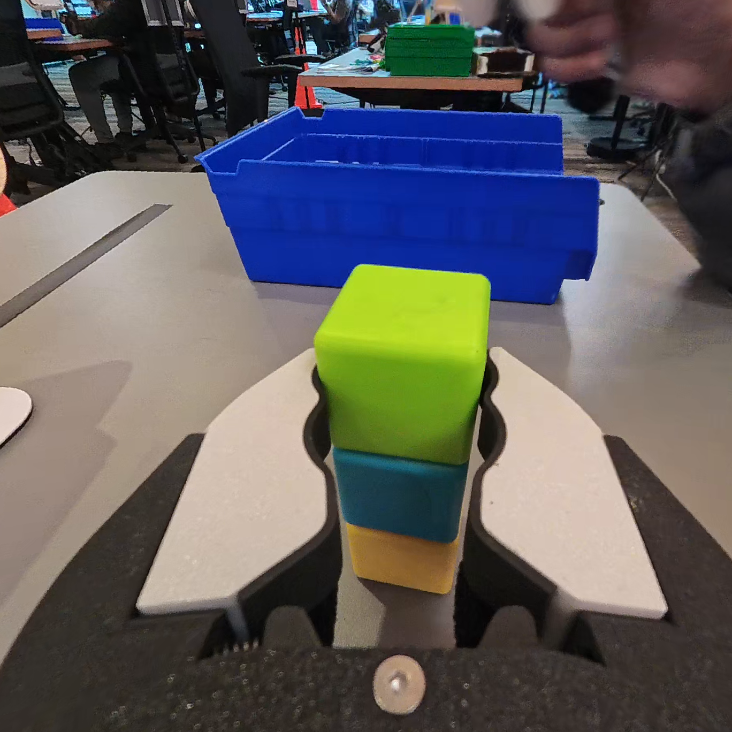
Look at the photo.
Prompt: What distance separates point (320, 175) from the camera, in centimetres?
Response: 31.1 centimetres

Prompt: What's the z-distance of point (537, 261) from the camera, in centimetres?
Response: 31.8 centimetres

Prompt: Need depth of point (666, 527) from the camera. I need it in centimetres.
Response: 6.6 centimetres

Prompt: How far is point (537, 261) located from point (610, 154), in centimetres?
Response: 372.0 centimetres

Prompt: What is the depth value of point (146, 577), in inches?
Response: 2.6 inches

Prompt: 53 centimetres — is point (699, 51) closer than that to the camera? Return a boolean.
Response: true

